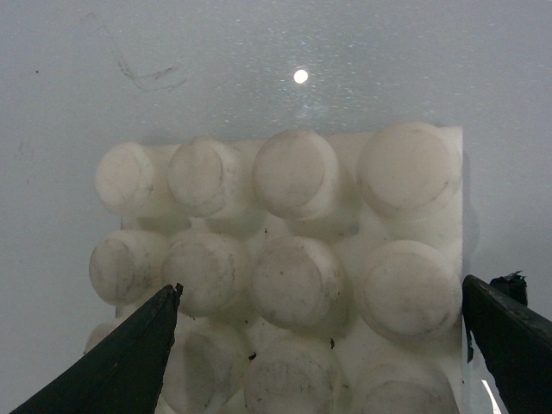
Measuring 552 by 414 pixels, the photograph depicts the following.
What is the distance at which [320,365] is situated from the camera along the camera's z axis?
0.091m

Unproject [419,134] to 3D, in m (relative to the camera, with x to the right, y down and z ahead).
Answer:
(0.035, -0.019, 0.085)

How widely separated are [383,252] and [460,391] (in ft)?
0.140

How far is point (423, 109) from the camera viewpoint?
0.108 meters

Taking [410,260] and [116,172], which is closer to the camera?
[410,260]

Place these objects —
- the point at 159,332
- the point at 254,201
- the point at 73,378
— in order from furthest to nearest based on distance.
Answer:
the point at 254,201
the point at 159,332
the point at 73,378

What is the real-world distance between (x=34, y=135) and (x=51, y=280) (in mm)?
73

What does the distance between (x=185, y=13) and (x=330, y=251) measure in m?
0.116

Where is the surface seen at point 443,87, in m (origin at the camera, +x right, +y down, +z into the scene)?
(0.052, -0.039, 0.106)

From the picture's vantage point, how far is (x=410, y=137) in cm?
8.5

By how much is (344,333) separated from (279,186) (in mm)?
46

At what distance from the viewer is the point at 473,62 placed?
104 millimetres

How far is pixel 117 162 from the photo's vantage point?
0.374ft

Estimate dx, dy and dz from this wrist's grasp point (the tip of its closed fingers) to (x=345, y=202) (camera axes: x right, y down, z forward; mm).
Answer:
(12, -25, 1)

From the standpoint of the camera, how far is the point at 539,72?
0.321 ft

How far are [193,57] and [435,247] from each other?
0.116m

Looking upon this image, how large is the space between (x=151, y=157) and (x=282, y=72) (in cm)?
5.6

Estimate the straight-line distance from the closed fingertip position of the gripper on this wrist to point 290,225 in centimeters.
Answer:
1.9

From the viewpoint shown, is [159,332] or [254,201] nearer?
[159,332]

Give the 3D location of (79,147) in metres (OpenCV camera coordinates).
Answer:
(-0.092, -0.030, 0.159)

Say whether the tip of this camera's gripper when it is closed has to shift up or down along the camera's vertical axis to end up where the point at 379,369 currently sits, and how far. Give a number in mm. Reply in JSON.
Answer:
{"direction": "down", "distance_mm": 19}

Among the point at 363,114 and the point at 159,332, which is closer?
the point at 159,332

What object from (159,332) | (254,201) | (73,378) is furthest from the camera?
(254,201)

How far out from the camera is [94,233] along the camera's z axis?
5.99 inches

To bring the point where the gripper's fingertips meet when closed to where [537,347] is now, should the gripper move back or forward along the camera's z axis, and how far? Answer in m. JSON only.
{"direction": "back", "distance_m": 0.028}

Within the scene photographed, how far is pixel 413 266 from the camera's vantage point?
0.084 metres

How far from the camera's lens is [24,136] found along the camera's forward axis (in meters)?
0.173
